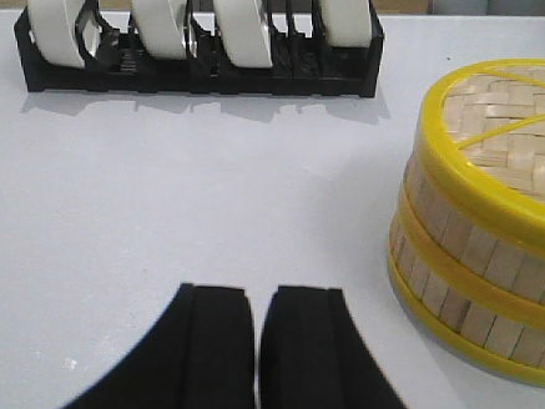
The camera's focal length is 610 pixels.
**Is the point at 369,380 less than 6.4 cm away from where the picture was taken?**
No

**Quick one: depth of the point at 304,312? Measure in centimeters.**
Roughly 10.6 cm

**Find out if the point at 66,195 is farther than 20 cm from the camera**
Yes

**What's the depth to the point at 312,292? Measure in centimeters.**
Roughly 11.2 cm

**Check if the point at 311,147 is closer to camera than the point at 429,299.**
No

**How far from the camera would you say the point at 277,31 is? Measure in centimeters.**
Roughly 76.7 cm

